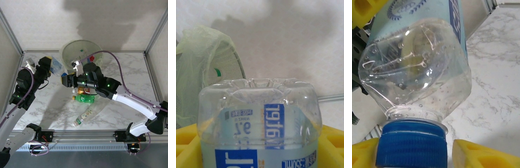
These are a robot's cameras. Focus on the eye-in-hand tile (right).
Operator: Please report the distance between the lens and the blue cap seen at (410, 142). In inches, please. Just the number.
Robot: 2.7
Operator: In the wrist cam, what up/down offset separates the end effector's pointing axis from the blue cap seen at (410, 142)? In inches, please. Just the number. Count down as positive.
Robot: -0.8
